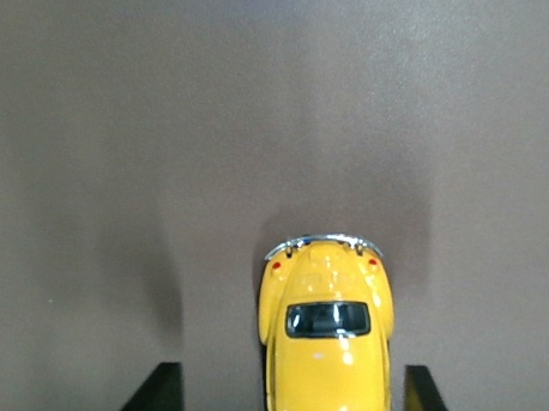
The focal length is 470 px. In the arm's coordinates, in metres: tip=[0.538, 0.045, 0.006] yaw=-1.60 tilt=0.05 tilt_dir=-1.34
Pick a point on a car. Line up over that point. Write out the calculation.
Car: pixel (327, 380)
Going straight down, the gripper lands at: (297, 382)
Offset right in the image: about 0.011 m
Offset up in the image: about 0.010 m
Image right, in the arm's axes = (cos(yaw), sin(yaw)) = (cos(-1.60), sin(-1.60)) = (-0.029, -1.000)
Image up, in the arm's axes = (-sin(yaw), cos(yaw)) = (1.000, -0.029)
Move = offset right * image right + offset up * image up = 0.011 * (-0.029, -1.000) + 0.010 * (1.000, -0.029) = (0.010, -0.011) m
Goal = tip + move = (0.538, 0.045) + (0.010, -0.011) = (0.548, 0.034) m
Length of the move = sqrt(0.010^2 + (-0.011)^2) = 0.015 m
Lined up already (within 0.02 m)? 0.015 < 0.02, so yes
